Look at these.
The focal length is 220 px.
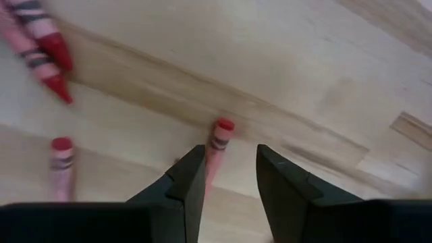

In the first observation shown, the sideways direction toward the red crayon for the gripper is left.
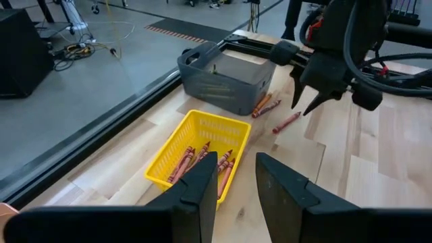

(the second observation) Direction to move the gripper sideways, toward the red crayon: right.
